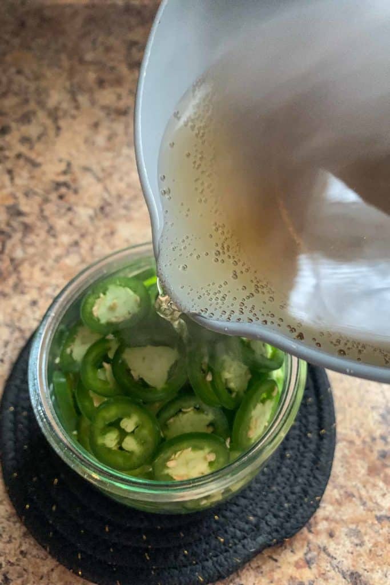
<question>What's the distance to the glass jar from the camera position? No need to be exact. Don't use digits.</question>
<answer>thirty-three centimetres</answer>
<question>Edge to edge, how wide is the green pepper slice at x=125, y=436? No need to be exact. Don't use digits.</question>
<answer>three centimetres</answer>
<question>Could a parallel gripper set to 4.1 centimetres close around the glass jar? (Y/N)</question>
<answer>N</answer>
